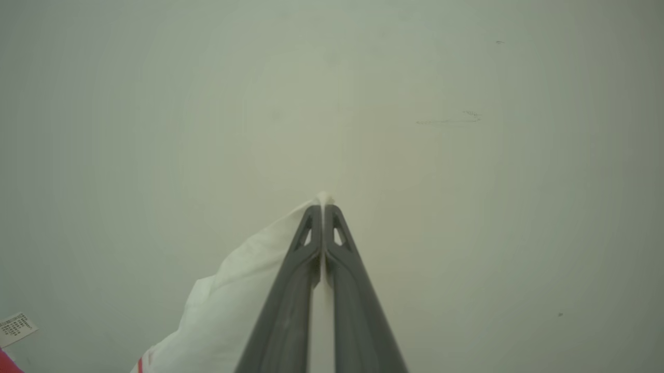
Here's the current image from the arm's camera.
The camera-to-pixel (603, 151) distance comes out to 370 mm.
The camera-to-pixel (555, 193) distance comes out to 383 mm.
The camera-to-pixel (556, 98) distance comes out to 375 mm.
